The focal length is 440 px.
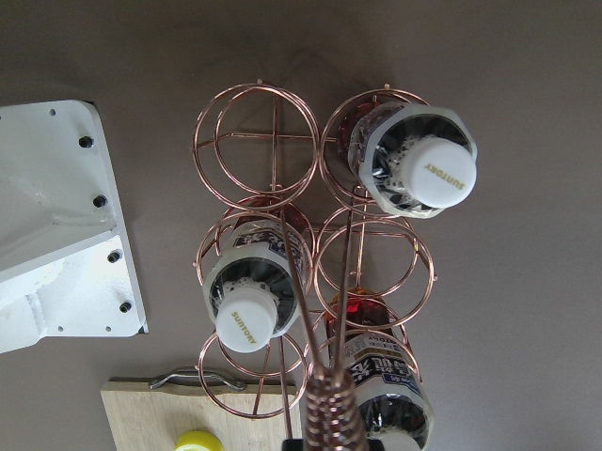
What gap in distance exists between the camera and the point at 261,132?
41.6 centimetres

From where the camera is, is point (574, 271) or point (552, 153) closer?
point (552, 153)

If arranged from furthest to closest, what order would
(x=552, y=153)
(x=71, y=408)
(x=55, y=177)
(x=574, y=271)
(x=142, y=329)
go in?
(x=71, y=408)
(x=142, y=329)
(x=55, y=177)
(x=574, y=271)
(x=552, y=153)

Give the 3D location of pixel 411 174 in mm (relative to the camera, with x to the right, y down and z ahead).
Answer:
(56, -27, 221)

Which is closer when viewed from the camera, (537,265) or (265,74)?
(265,74)

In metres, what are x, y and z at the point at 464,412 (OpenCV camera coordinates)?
(0.183, 0.207, 0.491)

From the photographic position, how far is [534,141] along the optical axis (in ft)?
1.27

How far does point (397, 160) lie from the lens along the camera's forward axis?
0.23 m

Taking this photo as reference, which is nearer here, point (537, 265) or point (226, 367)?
point (537, 265)

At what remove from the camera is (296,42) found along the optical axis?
385 mm

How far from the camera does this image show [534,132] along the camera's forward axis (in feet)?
1.26

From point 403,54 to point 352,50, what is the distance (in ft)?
0.14

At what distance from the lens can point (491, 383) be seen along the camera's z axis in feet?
1.56

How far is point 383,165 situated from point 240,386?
1.227ft

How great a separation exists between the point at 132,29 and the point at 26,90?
130mm

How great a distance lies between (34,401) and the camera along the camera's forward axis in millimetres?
574

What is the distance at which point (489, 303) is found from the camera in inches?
17.47

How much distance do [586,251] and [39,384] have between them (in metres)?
0.65

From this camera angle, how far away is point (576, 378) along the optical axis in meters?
0.46

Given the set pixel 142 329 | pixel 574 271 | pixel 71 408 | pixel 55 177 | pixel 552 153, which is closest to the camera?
pixel 552 153

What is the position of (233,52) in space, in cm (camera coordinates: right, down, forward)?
(-6.1, -15.9, 39.4)

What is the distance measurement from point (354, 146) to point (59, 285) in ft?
1.23

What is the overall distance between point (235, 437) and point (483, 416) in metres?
0.29
